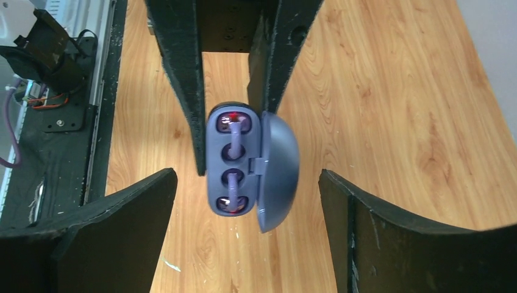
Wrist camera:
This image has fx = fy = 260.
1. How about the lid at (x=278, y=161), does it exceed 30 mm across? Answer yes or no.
No
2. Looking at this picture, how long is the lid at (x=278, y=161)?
56 mm
